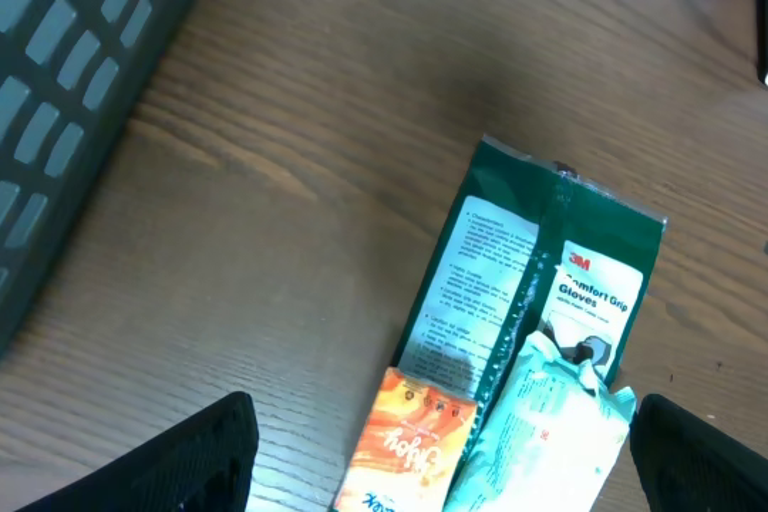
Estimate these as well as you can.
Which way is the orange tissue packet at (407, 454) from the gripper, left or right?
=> left
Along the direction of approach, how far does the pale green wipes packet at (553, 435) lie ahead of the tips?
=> 10.9 cm
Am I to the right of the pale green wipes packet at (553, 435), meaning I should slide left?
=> no
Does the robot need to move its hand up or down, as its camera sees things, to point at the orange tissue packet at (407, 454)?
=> down
